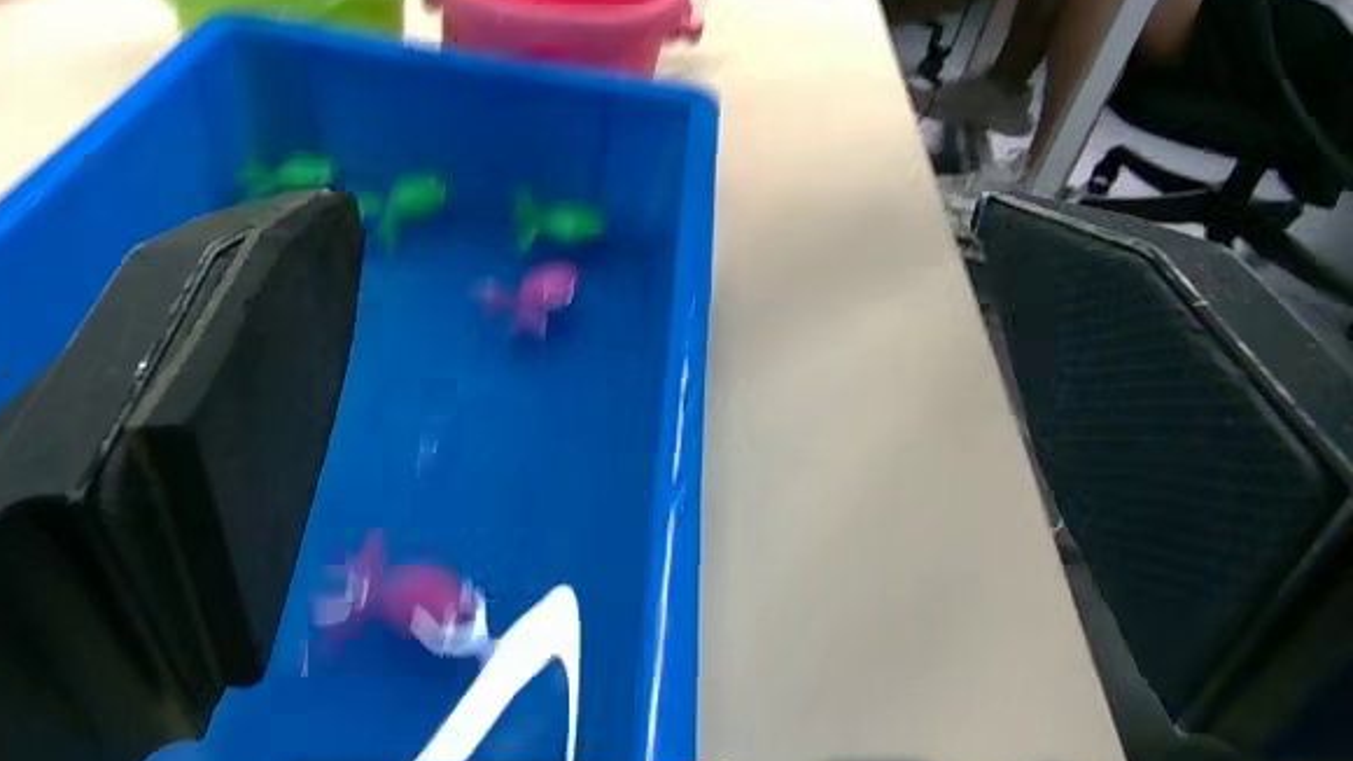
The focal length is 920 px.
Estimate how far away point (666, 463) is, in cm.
21.1
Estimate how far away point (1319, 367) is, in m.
0.061
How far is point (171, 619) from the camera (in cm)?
6.2
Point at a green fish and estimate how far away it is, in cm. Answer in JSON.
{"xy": [572, 225], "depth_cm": 36.1}
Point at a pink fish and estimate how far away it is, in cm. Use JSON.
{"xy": [416, 598], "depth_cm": 22.3}
